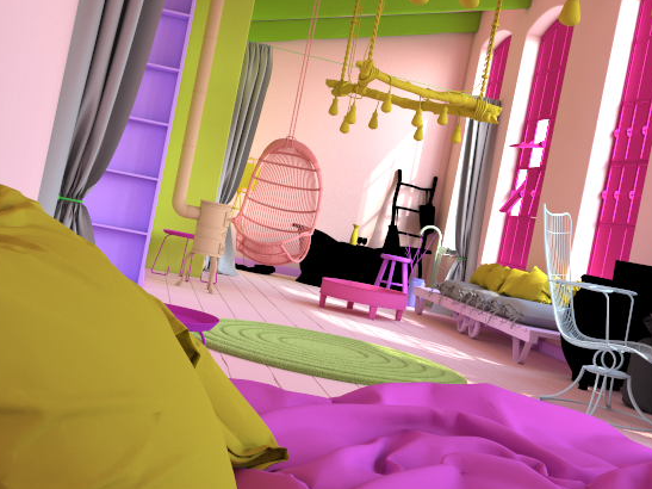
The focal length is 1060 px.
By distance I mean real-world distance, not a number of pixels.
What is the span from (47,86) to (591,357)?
5257 mm

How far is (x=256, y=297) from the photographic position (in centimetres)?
1022

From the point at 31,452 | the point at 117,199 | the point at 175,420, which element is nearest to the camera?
the point at 31,452

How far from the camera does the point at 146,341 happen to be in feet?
4.88

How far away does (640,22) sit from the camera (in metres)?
10.2

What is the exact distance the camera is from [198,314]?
3902 mm

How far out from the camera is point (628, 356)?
7.92 meters

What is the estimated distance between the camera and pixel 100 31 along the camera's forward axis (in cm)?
435

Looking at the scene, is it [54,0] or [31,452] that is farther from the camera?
[54,0]

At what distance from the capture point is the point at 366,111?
1472cm

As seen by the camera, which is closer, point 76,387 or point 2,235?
point 76,387

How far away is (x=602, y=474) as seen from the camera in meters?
2.45

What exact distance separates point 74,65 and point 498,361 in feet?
17.5

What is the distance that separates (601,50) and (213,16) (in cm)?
381

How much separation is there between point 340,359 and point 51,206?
8.85 feet

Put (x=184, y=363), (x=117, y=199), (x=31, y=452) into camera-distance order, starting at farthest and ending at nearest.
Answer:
1. (x=117, y=199)
2. (x=184, y=363)
3. (x=31, y=452)

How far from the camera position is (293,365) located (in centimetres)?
596

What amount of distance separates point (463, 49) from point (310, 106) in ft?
7.64

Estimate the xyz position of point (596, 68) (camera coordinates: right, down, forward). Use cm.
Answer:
(266, -173, 1043)

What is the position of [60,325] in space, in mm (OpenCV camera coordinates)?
(-328, 99, 1300)

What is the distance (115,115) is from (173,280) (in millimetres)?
5870

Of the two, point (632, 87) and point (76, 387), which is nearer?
point (76, 387)

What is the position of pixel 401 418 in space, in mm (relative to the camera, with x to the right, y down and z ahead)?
(187, 433, 2653)
